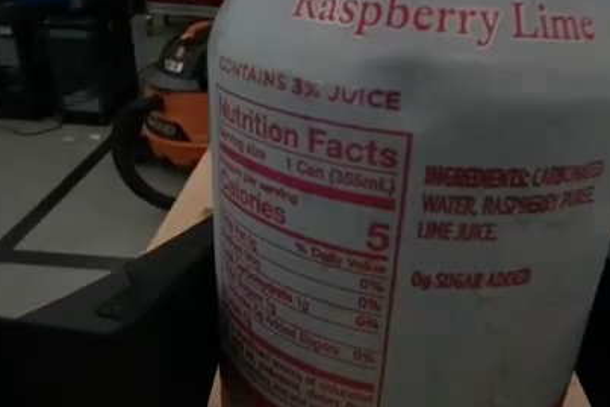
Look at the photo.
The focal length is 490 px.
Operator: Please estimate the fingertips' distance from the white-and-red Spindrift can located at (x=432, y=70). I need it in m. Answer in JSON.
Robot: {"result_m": 0.067}
